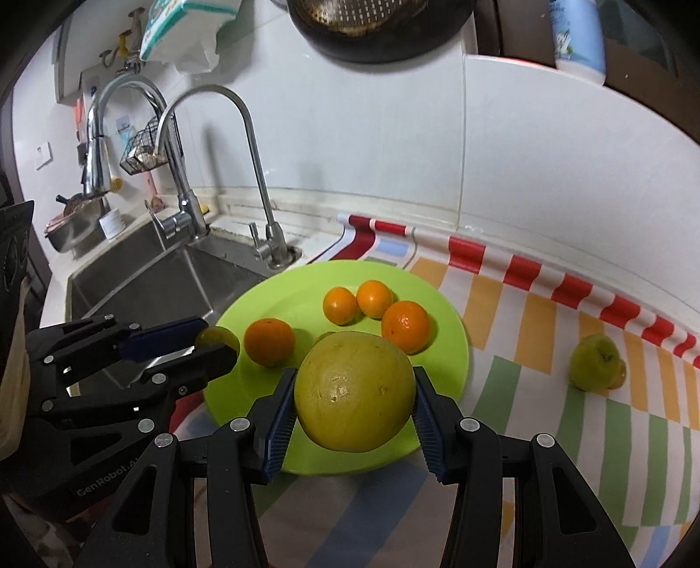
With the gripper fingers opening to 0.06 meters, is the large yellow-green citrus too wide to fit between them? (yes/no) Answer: No
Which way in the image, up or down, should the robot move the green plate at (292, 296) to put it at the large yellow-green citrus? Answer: Down
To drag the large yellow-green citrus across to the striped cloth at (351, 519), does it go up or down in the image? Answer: Down
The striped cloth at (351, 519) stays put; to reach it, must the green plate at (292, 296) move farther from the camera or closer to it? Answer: Closer
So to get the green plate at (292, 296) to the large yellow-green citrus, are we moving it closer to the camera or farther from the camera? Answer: Closer
